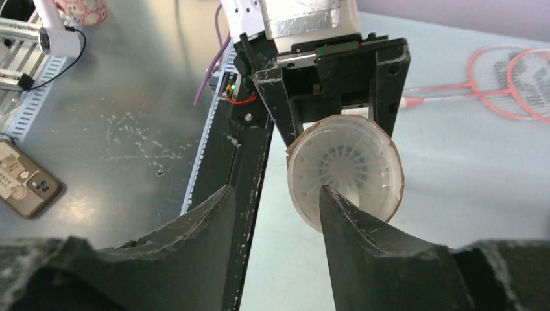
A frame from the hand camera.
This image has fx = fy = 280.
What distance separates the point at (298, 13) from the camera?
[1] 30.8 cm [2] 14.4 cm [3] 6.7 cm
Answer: [2] 14.4 cm
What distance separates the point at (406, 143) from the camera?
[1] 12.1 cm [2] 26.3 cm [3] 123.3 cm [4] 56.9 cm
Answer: [4] 56.9 cm
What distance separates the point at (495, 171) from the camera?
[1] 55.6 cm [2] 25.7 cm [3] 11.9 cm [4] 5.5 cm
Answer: [1] 55.6 cm
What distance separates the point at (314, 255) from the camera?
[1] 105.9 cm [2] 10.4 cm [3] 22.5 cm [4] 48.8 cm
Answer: [4] 48.8 cm
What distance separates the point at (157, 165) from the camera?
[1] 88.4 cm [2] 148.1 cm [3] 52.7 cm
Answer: [3] 52.7 cm
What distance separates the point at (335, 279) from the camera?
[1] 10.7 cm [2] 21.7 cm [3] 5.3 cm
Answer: [1] 10.7 cm
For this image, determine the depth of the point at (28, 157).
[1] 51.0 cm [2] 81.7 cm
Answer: [1] 51.0 cm
